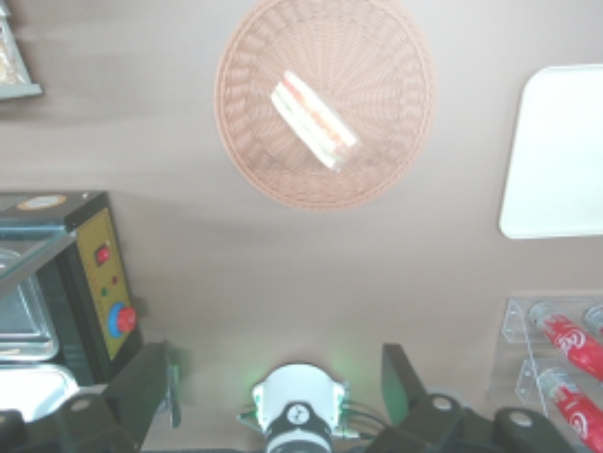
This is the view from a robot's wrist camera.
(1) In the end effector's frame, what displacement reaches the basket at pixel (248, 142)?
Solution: To bring the fingertips to the basket at pixel (248, 142), the gripper must move 2.6 inches left, 4.7 inches up and 15.4 inches forward.
